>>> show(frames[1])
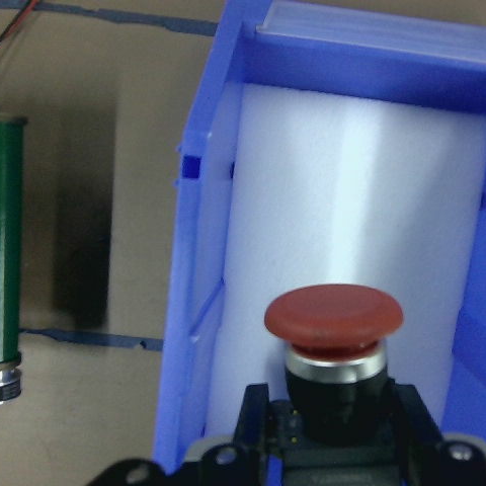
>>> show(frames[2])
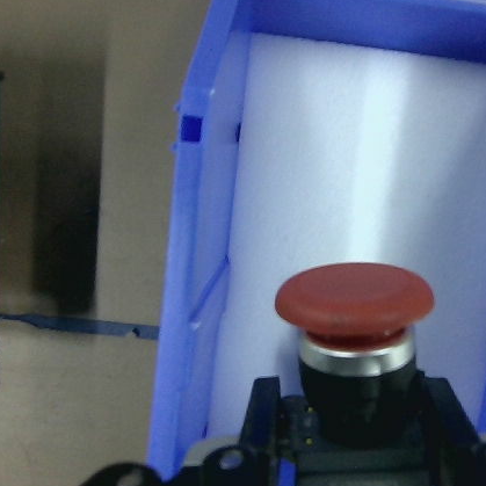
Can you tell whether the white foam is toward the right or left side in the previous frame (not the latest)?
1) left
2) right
2
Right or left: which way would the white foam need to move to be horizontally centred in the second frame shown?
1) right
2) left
2
